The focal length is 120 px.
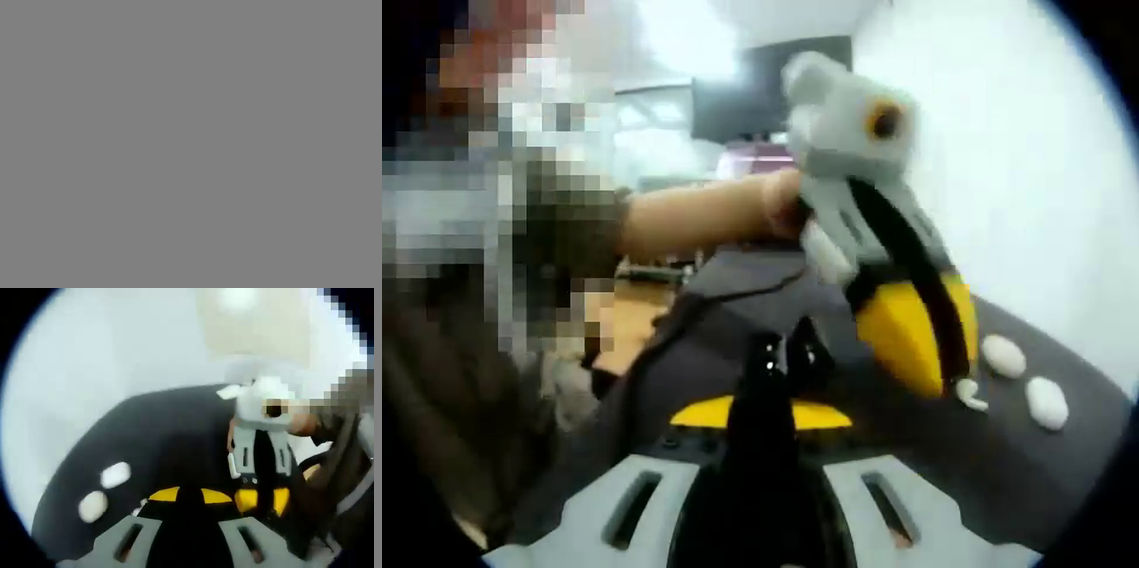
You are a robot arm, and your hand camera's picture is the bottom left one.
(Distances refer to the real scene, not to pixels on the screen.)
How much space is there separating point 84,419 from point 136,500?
522mm

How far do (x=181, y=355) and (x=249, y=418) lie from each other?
549 mm

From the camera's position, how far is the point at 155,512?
66 millimetres

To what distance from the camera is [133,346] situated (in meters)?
0.513

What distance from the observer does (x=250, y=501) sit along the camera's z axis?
108 millimetres

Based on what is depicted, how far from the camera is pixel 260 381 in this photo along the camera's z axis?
0.382ft

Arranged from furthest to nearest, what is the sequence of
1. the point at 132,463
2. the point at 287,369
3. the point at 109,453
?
1. the point at 287,369
2. the point at 109,453
3. the point at 132,463

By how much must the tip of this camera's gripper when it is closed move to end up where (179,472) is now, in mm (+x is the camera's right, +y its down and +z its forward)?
(-16, 16, 75)

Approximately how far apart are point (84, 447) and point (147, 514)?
1.464ft

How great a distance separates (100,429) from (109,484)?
1.115ft

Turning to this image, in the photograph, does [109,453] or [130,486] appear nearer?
[130,486]

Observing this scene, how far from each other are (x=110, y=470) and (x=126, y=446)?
0.320 feet

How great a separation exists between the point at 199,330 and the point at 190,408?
40.5 cm

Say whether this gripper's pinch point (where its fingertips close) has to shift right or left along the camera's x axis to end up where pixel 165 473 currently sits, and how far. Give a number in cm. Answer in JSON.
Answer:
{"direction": "left", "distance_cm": 4.1}

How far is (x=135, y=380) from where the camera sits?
0.647 metres

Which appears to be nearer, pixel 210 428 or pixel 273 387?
pixel 273 387

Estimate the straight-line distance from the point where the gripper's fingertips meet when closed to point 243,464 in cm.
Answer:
6.7

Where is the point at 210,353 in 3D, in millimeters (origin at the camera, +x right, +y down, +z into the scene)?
(97, -374, 499)

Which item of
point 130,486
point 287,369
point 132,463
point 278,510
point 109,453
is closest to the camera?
point 278,510

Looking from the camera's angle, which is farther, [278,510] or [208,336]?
[208,336]

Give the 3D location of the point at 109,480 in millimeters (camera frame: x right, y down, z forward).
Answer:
(-149, 90, 181)

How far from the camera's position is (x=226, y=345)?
45.5 centimetres

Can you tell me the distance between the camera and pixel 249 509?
0.104 metres

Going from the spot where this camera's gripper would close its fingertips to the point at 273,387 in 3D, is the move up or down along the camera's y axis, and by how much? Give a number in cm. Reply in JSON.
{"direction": "up", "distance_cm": 9.9}

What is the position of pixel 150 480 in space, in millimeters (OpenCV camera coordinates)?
(-69, 82, 192)

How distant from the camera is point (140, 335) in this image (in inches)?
18.32

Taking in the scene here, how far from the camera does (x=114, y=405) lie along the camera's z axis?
0.620 meters
